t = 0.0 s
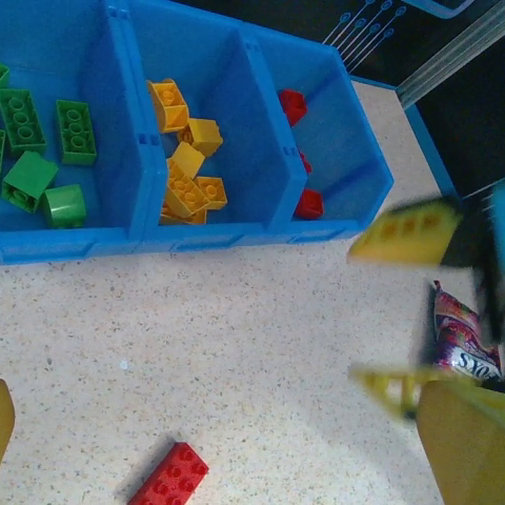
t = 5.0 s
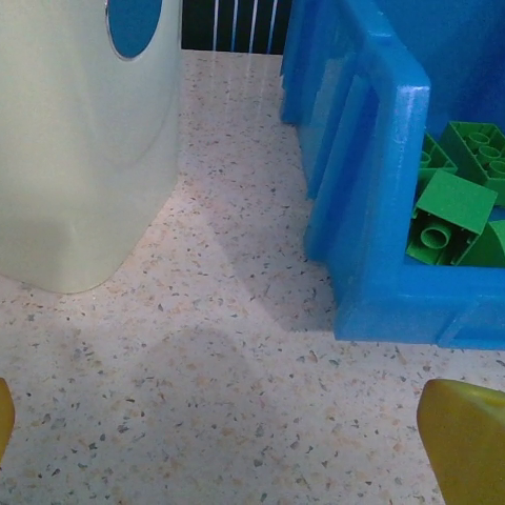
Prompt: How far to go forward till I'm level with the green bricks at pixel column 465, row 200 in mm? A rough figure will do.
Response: Estimated 129 mm.

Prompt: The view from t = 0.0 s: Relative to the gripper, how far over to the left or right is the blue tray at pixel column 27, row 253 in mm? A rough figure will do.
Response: 148 mm left to line up with the blue tray at pixel column 27, row 253.

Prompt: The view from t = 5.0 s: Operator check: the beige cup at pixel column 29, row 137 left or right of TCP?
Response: Left, no doubt.

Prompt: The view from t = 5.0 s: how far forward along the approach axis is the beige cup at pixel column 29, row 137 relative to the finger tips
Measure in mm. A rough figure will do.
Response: It's 66 mm.

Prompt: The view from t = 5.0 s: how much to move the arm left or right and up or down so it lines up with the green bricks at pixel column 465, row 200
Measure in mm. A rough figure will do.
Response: About 126 mm right and 3 mm up.

